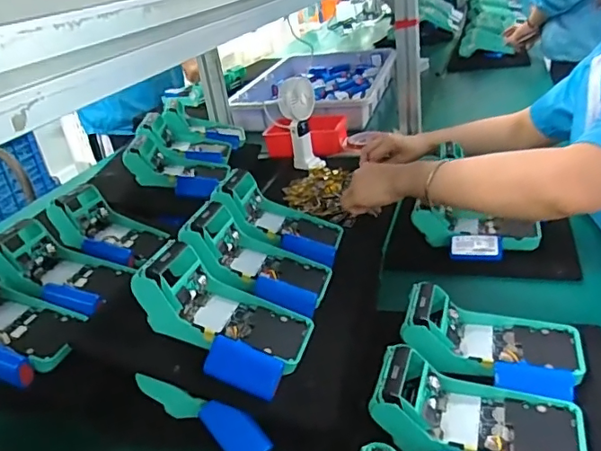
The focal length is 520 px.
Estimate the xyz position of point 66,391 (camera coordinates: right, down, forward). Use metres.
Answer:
(-0.245, 0.174, 0.545)

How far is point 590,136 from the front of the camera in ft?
1.920

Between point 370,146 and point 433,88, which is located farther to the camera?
point 433,88

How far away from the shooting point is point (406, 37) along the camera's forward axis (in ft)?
3.389

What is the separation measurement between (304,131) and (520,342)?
61.5 cm

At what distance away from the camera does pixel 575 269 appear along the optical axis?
0.669m

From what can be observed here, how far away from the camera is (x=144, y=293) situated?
0.485 metres

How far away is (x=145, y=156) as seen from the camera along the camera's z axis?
877 millimetres

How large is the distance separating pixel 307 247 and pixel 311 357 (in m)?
0.162

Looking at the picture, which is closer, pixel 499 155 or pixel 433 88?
pixel 499 155

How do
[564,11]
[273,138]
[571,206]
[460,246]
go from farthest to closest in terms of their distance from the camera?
[564,11], [273,138], [460,246], [571,206]

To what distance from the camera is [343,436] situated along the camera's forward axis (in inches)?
18.15

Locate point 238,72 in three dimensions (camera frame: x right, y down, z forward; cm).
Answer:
(-19.7, -48.8, 165.7)

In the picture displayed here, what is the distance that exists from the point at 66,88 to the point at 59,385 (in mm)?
415

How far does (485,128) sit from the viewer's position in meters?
1.013

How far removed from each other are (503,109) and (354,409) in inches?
66.08

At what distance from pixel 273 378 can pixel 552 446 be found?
0.236 meters

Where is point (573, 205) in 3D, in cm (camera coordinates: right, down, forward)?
(29.8, -2.2, 56.7)

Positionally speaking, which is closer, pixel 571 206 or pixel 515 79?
pixel 571 206

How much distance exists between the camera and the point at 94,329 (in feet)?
1.787

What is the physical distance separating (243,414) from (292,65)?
4.873 ft

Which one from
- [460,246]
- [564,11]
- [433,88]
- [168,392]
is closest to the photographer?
[168,392]

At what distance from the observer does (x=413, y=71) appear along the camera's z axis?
105.9 centimetres
